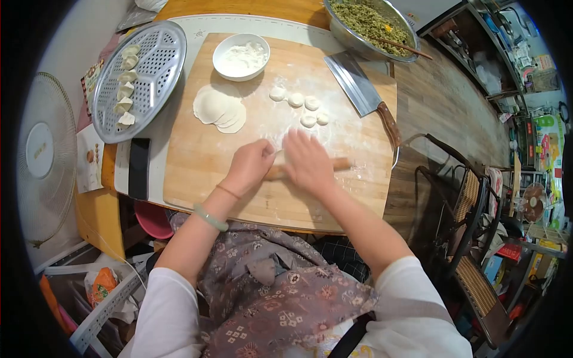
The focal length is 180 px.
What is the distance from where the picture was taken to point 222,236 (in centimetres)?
41.4

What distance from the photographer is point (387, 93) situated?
0.470 meters

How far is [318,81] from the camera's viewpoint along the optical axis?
1.377 ft

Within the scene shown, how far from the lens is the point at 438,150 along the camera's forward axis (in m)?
1.224

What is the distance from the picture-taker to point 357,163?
1.482ft

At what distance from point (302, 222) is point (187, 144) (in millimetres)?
335

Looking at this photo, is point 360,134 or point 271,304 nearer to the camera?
point 271,304

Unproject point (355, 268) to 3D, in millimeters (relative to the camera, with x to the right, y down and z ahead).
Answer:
(156, 250, 432)

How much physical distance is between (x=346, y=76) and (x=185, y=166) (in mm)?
469

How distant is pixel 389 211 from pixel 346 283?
1.066 meters

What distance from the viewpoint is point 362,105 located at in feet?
1.453

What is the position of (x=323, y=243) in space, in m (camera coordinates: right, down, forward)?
(0.071, 0.186, 0.474)

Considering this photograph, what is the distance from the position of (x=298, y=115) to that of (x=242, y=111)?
13.0cm

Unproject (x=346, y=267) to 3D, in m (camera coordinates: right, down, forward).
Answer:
(0.128, 0.243, 0.430)

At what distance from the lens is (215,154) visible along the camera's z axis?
38.5 centimetres

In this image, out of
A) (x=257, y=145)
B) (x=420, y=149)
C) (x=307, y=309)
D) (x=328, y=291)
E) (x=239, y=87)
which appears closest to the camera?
(x=307, y=309)

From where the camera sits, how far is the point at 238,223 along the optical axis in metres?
0.413

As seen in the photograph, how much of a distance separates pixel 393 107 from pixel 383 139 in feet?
0.379

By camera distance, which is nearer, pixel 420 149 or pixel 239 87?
pixel 239 87

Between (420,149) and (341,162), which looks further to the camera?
(420,149)

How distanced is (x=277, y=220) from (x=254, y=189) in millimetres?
94

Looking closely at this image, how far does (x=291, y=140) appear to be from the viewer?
39.3 cm

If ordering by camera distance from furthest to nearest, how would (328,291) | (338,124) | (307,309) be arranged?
(338,124)
(328,291)
(307,309)
